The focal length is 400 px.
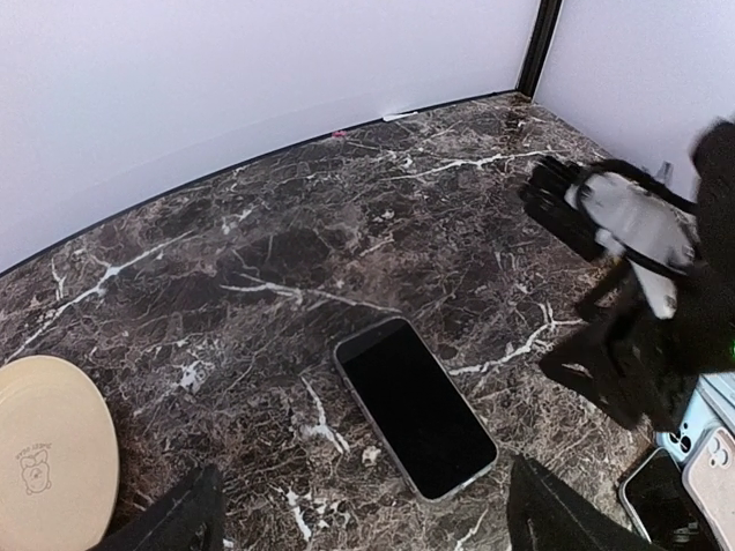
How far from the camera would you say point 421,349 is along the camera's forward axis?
1.058ft

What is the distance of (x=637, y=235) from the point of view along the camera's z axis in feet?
0.489

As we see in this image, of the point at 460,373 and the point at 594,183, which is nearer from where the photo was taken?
the point at 594,183

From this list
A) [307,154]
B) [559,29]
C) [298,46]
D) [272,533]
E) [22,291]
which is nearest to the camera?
[272,533]

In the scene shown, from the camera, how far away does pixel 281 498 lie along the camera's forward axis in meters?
0.250

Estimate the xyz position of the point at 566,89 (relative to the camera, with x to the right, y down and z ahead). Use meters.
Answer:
(0.404, -0.374, 0.672)

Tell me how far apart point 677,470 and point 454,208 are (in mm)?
369

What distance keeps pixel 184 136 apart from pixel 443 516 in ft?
1.583

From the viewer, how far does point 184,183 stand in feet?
1.553

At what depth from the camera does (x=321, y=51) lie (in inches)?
18.08

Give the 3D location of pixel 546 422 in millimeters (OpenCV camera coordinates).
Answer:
(151, 123, 296)

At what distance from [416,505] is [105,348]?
300 mm

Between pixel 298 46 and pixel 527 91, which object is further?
pixel 527 91

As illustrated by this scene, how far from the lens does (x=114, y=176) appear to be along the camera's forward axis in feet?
1.334

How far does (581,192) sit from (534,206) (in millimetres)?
25

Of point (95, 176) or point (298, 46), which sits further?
point (298, 46)

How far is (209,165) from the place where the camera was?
1.586ft

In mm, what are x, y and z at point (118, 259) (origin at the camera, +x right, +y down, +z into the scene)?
(-269, -18, 372)

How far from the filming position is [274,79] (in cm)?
45.1

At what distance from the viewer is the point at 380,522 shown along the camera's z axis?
24.4 centimetres

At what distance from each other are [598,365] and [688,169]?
24.17 inches

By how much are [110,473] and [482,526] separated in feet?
0.909

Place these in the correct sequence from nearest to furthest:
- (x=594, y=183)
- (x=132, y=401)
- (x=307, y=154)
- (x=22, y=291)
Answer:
(x=594, y=183)
(x=132, y=401)
(x=22, y=291)
(x=307, y=154)
